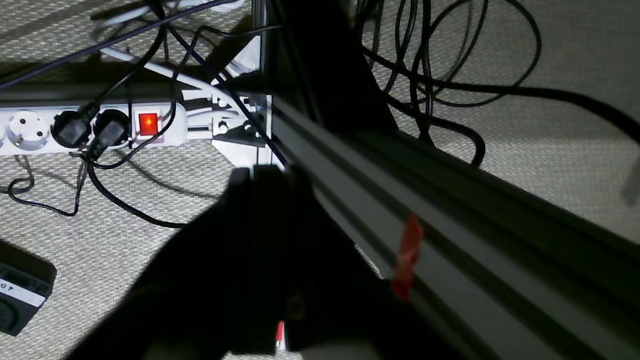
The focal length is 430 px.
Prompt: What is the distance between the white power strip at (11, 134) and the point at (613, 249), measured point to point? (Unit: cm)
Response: The distance is about 49.2 centimetres.

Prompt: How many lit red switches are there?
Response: One

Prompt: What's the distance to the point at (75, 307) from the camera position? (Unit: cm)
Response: It's about 58.5 centimetres away.

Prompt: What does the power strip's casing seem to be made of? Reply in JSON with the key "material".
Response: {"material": "plastic"}

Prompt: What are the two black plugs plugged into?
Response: The white power strip

